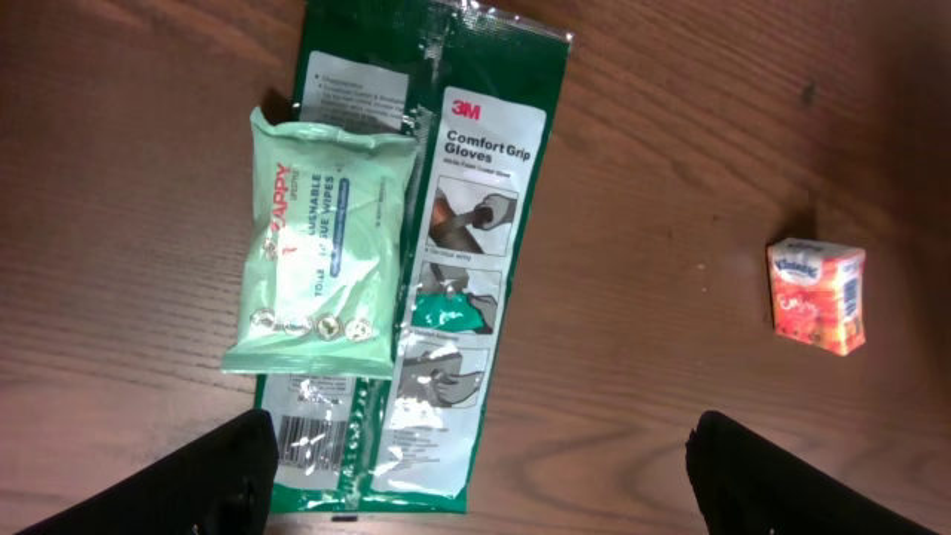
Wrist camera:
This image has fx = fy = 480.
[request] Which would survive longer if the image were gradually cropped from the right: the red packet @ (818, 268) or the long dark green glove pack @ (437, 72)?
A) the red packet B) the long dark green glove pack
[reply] B)
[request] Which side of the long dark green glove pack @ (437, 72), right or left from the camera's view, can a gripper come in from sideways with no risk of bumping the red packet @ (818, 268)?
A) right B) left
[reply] B)
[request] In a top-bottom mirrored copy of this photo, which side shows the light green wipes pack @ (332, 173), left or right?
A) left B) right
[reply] A)
